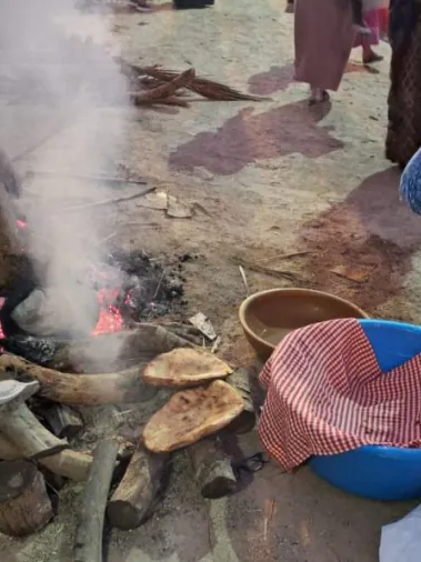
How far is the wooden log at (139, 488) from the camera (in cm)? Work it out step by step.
Edges: (157, 453), (118, 528)
True span ≈ 31.2 cm
Apparent span = sqrt((157 - 118)^2 + (528 - 453)^2) = 85 px
Focal length ≈ 660 px
Distance = focal length * true span / apparent span = 660 * 31.2 / 85 = 242.3 cm
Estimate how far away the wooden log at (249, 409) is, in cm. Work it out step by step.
Edges: (241, 368), (242, 434)
True span ≈ 28.4 cm
Apparent span = sqrt((242 - 241)^2 + (434 - 368)^2) = 66 px
Distance = focal length * true span / apparent span = 660 * 28.4 / 66 = 284.0 cm
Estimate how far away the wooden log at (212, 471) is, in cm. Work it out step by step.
Edges: (203, 439), (220, 498)
True span ≈ 23.7 cm
Apparent span = sqrt((220 - 203)^2 + (498 - 439)^2) = 61 px
Distance = focal length * true span / apparent span = 660 * 23.7 / 61 = 256.4 cm
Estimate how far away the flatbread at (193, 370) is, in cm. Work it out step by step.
Edges: (142, 377), (226, 363)
True span ≈ 36.4 cm
Apparent span = sqrt((226 - 142)^2 + (377 - 363)^2) = 85 px
Distance = focal length * true span / apparent span = 660 * 36.4 / 85 = 282.6 cm
